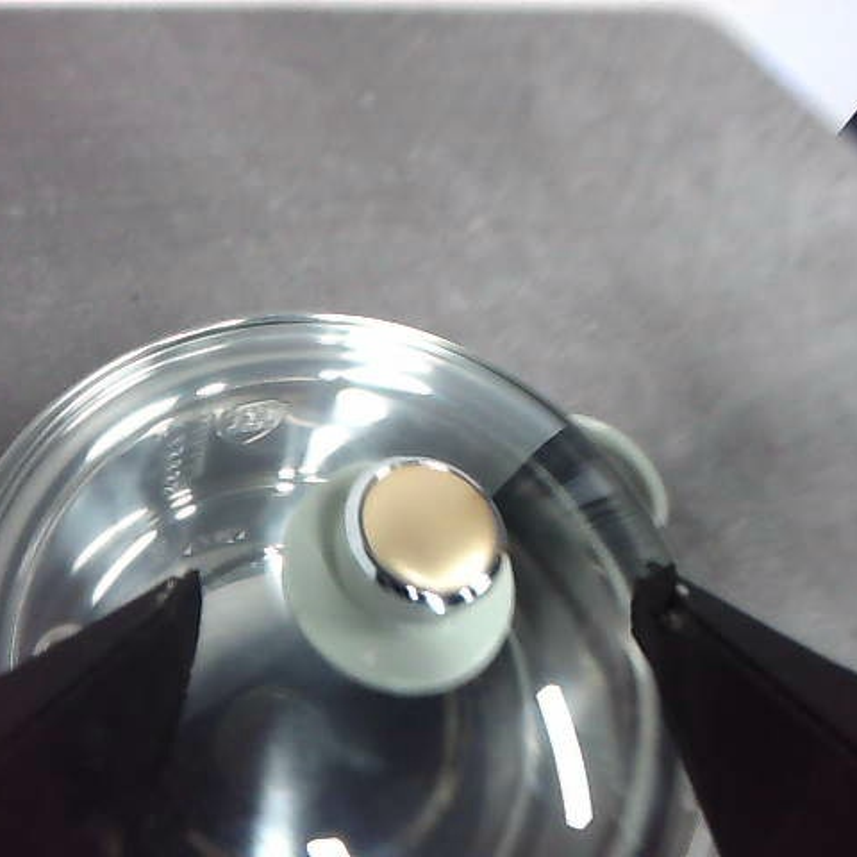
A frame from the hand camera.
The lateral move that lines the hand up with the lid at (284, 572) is four centimetres to the left.
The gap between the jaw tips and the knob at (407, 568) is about eight centimetres.
